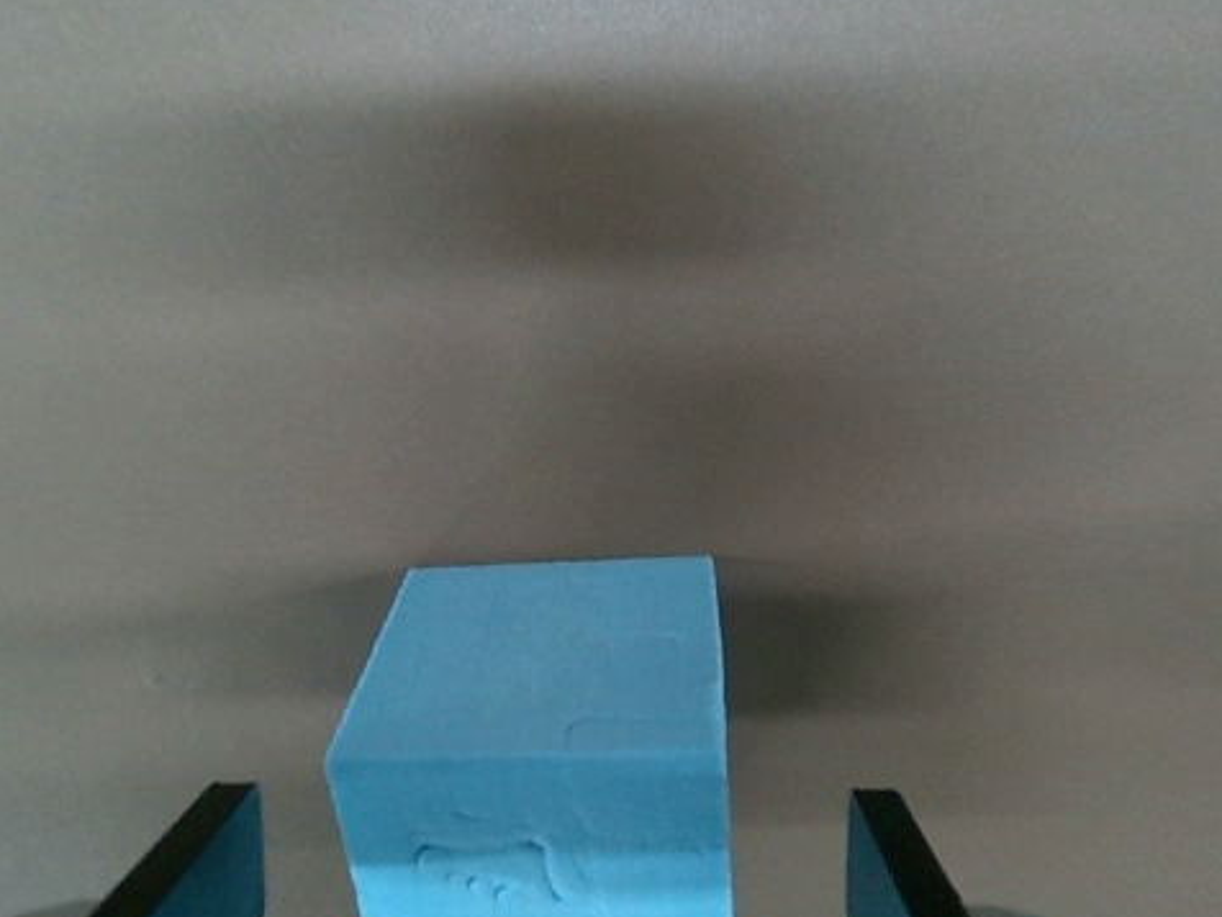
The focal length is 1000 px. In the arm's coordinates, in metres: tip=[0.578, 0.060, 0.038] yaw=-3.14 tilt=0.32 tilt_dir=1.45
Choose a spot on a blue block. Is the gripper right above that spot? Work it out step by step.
Blue block: at (537, 820)
Where the gripper would land: (559, 808)
Gap right in the picture ≈ -0.001 m
Gap up in the picture ≈ 0.016 m
Picture right, in the arm's axes = (cos(yaw), sin(yaw)) = (cos(-3.14), sin(-3.14)) = (-1.000, -0.002)
Picture up, in the arm's axes = (-sin(yaw), cos(yaw)) = (0.002, -1.000)
Move = gap right × picture right + gap up × picture up = -0.001 × (-1.000, -0.002) + 0.016 × (0.002, -1.000) = (0.001, -0.016) m
Target = tip + move = (0.578, 0.060) + (0.001, -0.016) = (0.579, 0.044) m
Length of the move = √(0.001² + (-0.016)²) = 0.016 m
Lined up (within 0.02 m)? 0.016 < 0.02, so yes
